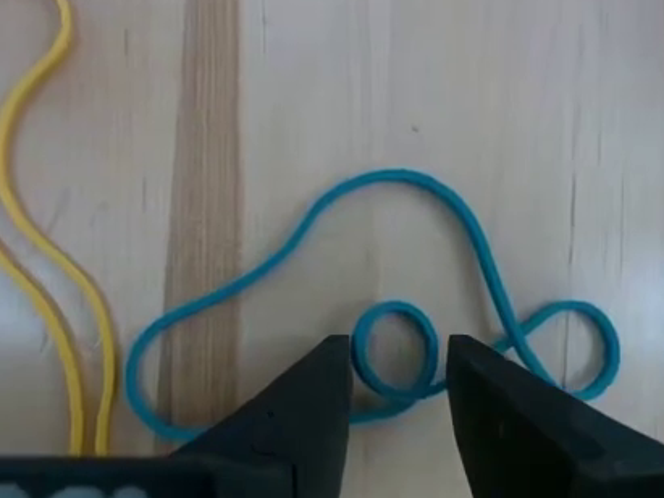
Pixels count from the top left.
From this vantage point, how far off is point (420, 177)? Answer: 10.9 centimetres
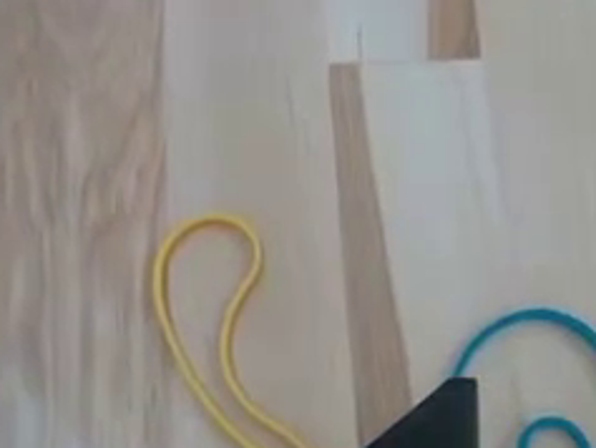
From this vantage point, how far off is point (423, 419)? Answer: 8.9 centimetres
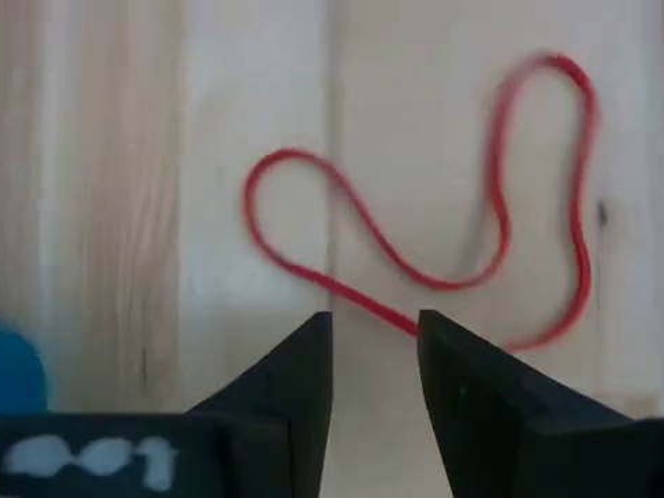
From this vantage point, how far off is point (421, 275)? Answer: 12.3 centimetres
